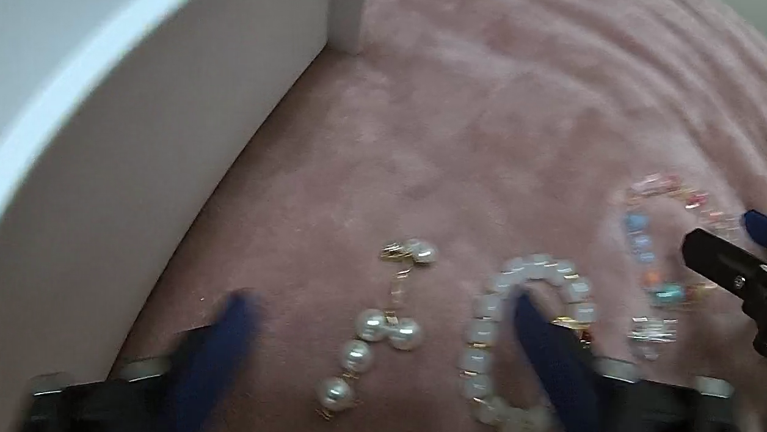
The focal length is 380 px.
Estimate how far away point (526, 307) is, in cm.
10.3
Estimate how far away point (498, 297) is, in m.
0.131
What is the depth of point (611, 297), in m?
0.128
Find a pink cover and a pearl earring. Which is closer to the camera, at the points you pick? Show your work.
Pink cover: at (534, 66), depth ≈ 19.7 cm
Pearl earring: at (374, 323), depth ≈ 12.5 cm
Compare the depths: 12.5 < 19.7
Closer to the camera: pearl earring
